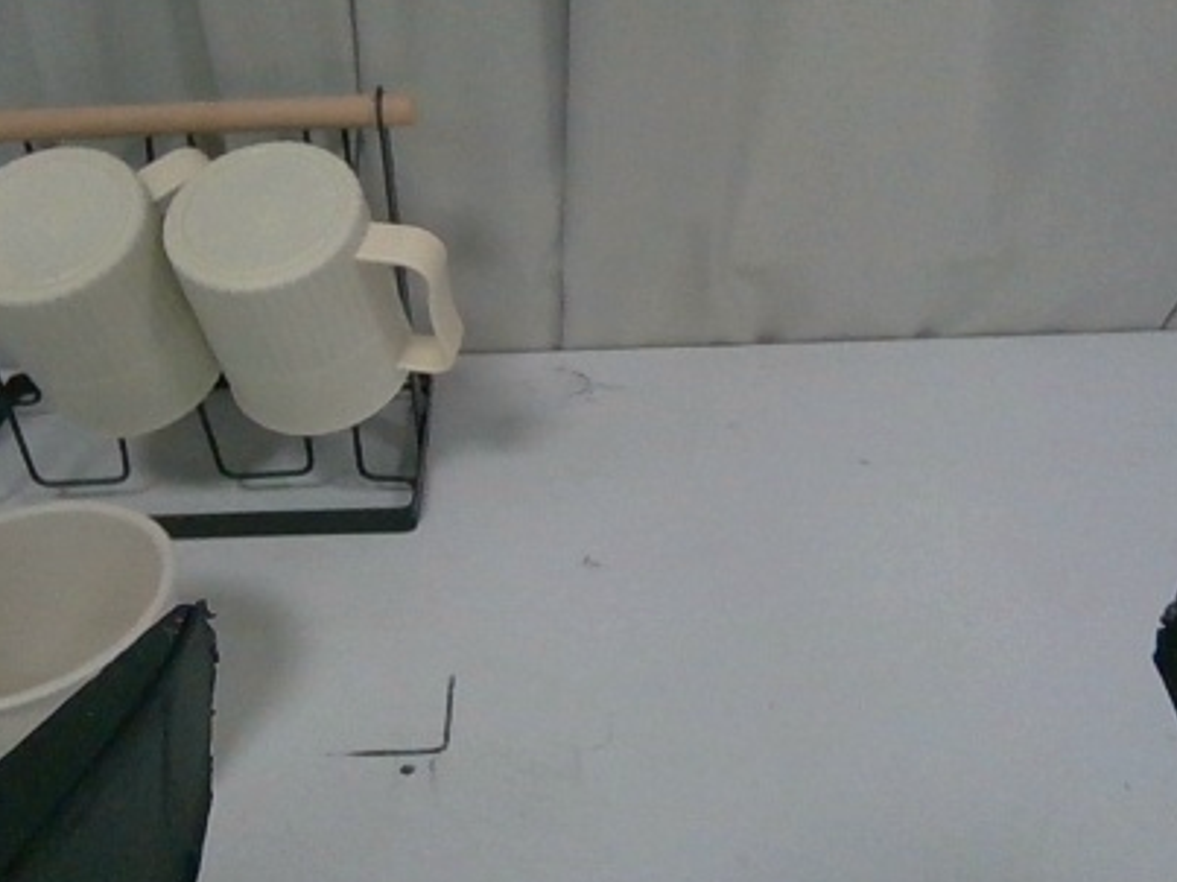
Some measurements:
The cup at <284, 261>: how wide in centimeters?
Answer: The true width of the cup at <284, 261> is 9 cm.
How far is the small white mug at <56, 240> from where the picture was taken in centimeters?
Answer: In this image, the depth of the small white mug at <56, 240> is roughly 42 cm.
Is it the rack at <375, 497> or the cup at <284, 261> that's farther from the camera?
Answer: Between the rack at <375, 497> and the cup at <284, 261>, the more distant from the lens is the rack.
